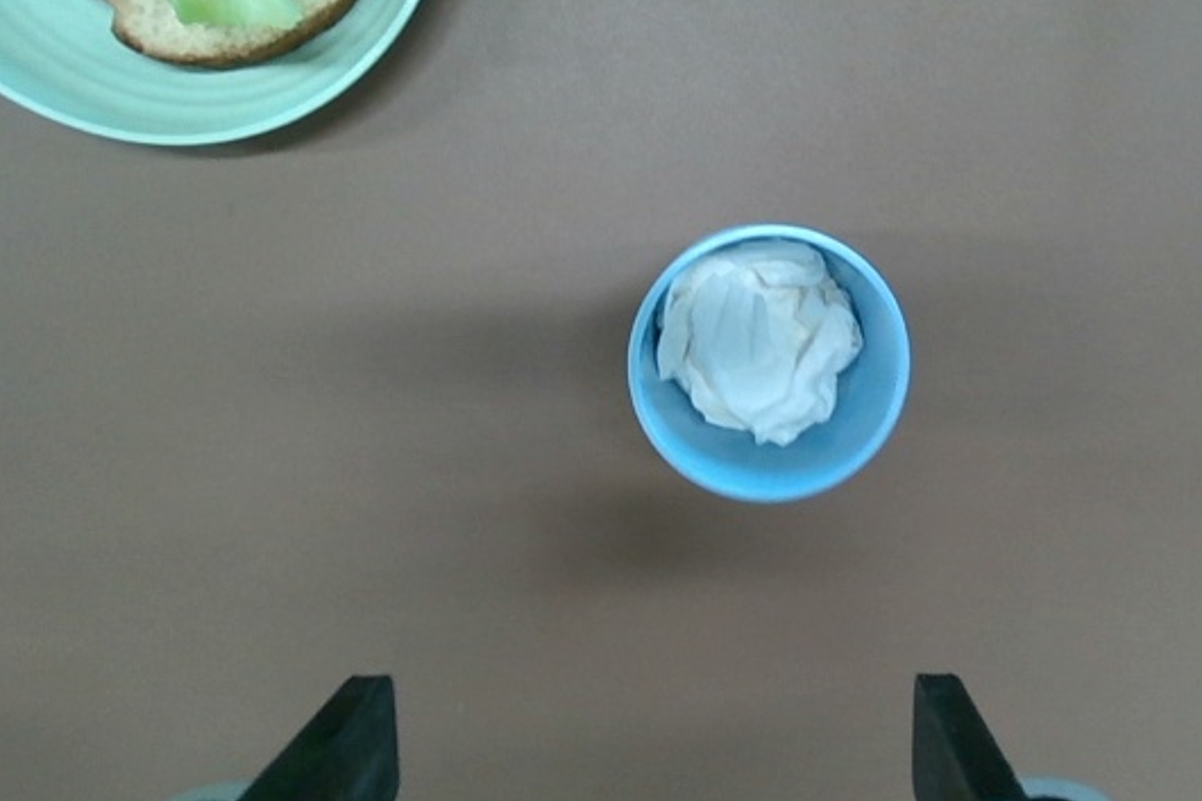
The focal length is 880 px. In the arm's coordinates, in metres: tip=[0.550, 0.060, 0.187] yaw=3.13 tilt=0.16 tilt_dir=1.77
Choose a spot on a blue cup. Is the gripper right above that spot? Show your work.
Blue cup: at (722, 459)
Going straight down, the gripper lands at: (669, 400)
Gap right in the picture ≈ 0.017 m
Gap up in the picture ≈ 0.002 m
Picture right, in the arm's axes = (cos(yaw), sin(yaw)) = (cos(3.13), sin(3.13)) = (-1.000, 0.012)
Picture up, in the arm's axes = (-sin(yaw), cos(yaw)) = (-0.012, -1.000)
Move = gap right × picture right + gap up × picture up = 0.017 × (-1.000, 0.012) + 0.002 × (-0.012, -1.000) = (-0.017, -0.002) m
Target = tip + move = (0.550, 0.060) + (-0.017, -0.002) = (0.533, 0.058) m
Length of the move = √((-0.017)² + (-0.002)²) = 0.017 m
Lined up (within 0.02 m)? 0.017 < 0.02, so yes
